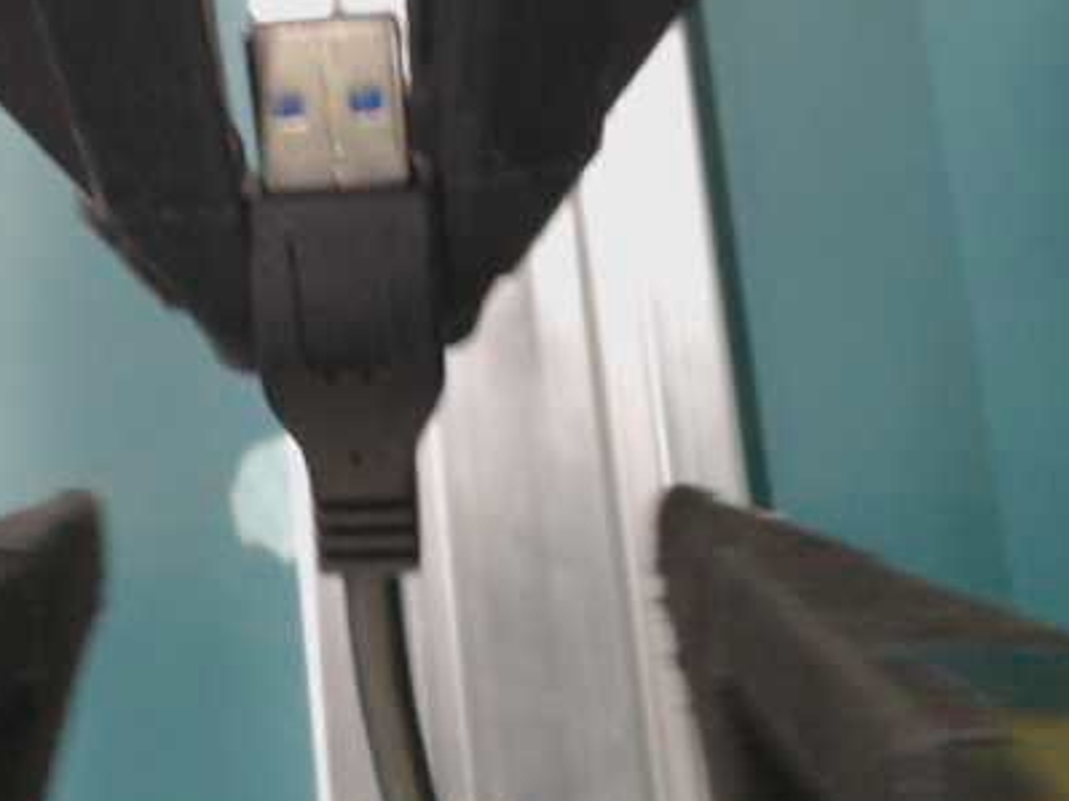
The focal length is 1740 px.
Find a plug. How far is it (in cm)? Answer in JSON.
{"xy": [336, 129], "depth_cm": 14.7}
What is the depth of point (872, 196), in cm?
26.6
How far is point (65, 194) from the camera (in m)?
0.263
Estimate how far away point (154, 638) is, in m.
0.249
